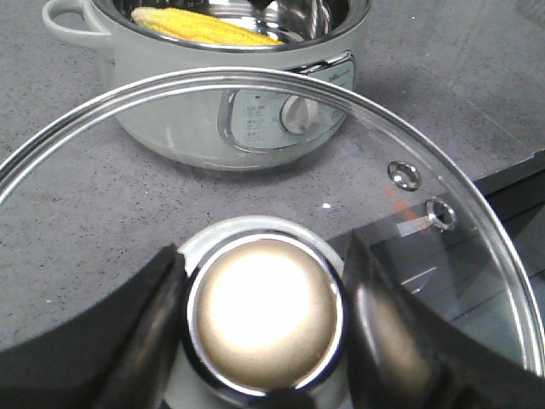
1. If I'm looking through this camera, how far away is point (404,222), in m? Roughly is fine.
Approximately 0.37 m.
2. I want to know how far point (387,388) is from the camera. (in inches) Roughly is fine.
Approximately 3 in.
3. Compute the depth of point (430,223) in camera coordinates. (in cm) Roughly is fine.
Approximately 37 cm.
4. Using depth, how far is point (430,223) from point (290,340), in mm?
Approximately 298 mm.
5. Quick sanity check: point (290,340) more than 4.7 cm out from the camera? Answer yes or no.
Yes.
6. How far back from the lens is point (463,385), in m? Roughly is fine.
Approximately 0.06 m.
